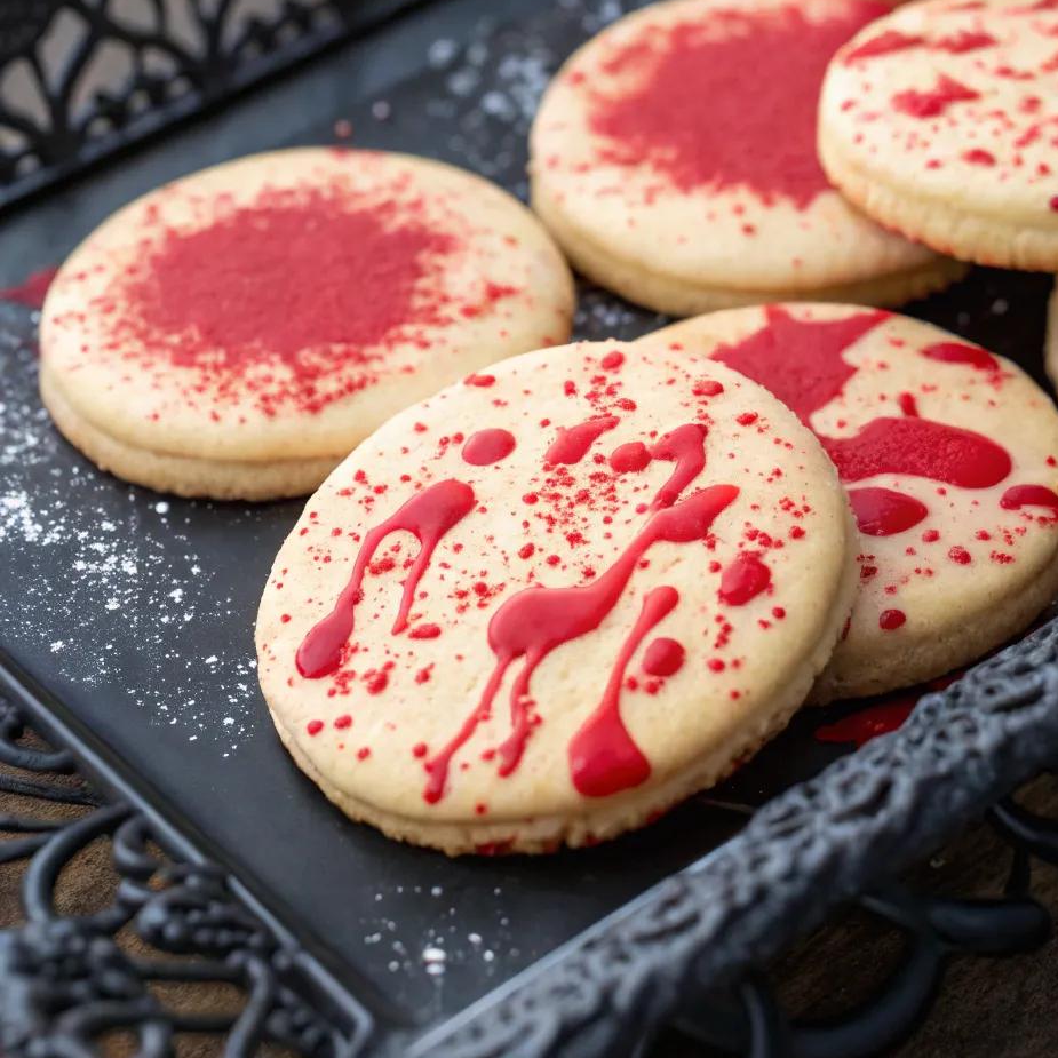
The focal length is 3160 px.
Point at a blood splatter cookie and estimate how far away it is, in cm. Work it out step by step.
Pixel: (557, 602)
Edge pixels: (278, 728), (830, 470)
Size in the image = √((830 - 278)² + (728 - 470)²) = 609 px
Actual size ≈ 7.3 cm
Distance from the camera = focal length · actual size / size in the image = 3160 · 7.3 / 609 = 37.9 cm
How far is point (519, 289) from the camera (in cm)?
44.7
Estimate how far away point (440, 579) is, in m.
0.383
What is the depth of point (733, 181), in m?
0.460
